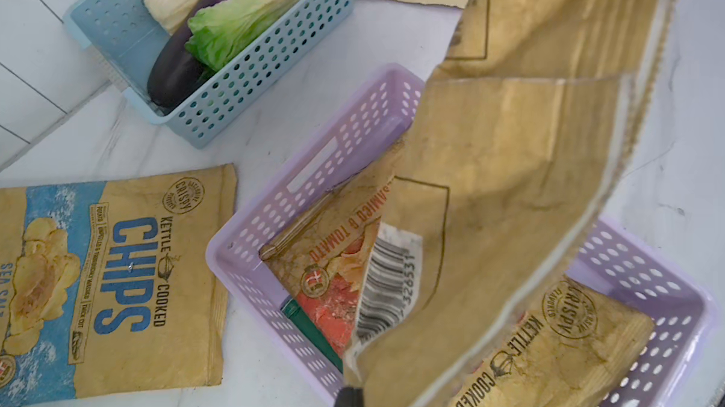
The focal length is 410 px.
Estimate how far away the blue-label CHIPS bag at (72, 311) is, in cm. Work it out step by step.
Physical size ~ 20.8 cm
Endpoints: (60, 184), (81, 397)
Size in pixels = sqrt((81 - 60)**2 + (397 - 184)**2) = 214 px
Distance = focal length * physical size / size in pixels = 410 * 20.8 / 214 = 39.9 cm
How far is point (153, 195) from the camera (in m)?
0.440
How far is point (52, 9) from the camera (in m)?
0.457
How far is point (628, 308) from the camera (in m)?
0.346
